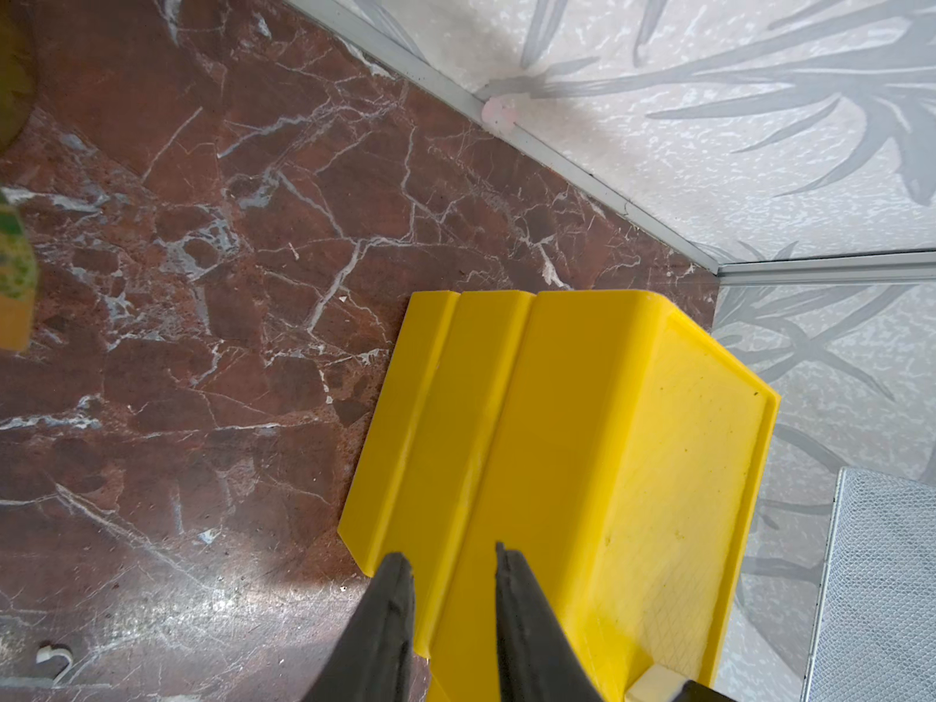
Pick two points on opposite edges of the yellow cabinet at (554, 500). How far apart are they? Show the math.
True size ≈ 27.7 cm
Endpoints: (362, 455), (746, 545)
Apparent size = √((746 − 362)² + (545 − 455)²) = 394 px
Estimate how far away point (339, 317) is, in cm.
32.1
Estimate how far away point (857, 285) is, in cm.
61.2
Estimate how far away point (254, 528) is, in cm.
29.9
